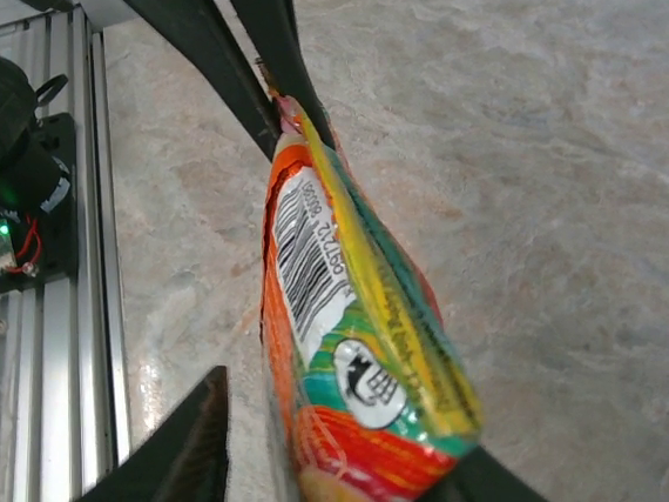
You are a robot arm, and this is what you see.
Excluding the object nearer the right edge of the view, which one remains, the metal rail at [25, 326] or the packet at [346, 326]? The metal rail.
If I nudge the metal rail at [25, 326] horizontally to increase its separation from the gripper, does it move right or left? Left.
